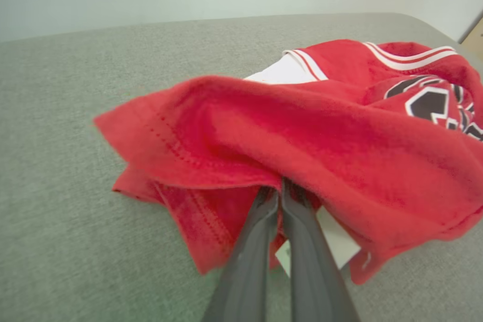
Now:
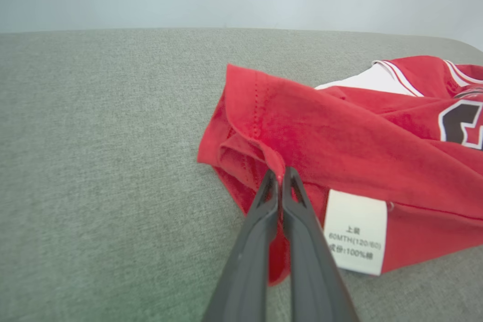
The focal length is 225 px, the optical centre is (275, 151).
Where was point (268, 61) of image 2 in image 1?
[151, 65]
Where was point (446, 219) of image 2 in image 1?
hidden
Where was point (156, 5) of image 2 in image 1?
[49, 6]
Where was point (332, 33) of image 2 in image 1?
[250, 20]
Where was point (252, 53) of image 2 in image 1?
[132, 58]
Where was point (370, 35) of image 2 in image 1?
[296, 18]
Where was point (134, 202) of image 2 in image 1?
out of view
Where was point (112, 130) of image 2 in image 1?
out of view
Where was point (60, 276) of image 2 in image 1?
out of view
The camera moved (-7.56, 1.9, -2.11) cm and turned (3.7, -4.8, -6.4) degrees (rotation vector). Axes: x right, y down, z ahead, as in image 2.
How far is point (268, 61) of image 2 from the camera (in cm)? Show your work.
In image 1: (151, 65)
Lens distortion: small
With the camera's turn undone = (151, 65) rotated by (-3.7, 4.8, 6.4) degrees = (186, 73)
Parallax in x = 186 − 268 = -82 px
Pixels from centre = 186 − 275 = -89 px
Depth = (focal length × move right − pixels from centre × move ahead) ÷ parallax = (225 × (-7.56) − (-89) × (-2.11)) ÷ (-82) = (-1701 − 187.79) ÷ (-82) = -1888.79 ÷ (-82) = 23.0 cm
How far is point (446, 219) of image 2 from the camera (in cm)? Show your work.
In image 1: hidden, so can't triangulate
Depth ≈ 11.7 cm
